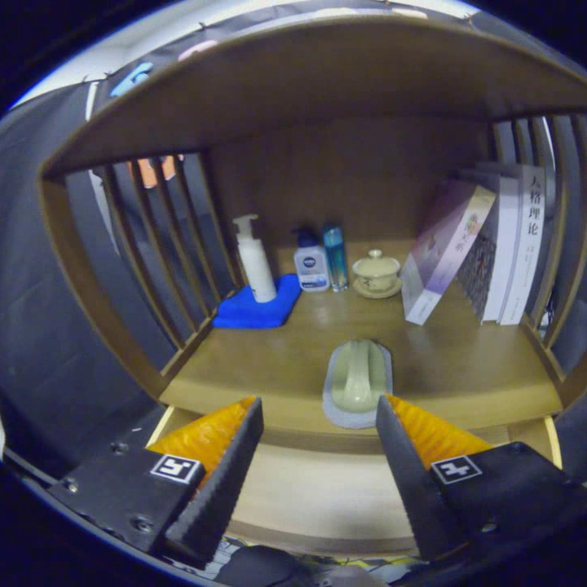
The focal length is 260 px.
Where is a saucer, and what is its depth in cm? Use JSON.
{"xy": [381, 295], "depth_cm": 44.9}
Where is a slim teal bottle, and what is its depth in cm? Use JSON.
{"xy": [333, 256], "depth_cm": 46.5}
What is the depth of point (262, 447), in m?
0.329
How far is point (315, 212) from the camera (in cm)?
45.6
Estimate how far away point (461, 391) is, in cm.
25.3
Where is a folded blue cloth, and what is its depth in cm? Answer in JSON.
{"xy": [260, 311], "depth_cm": 44.1}
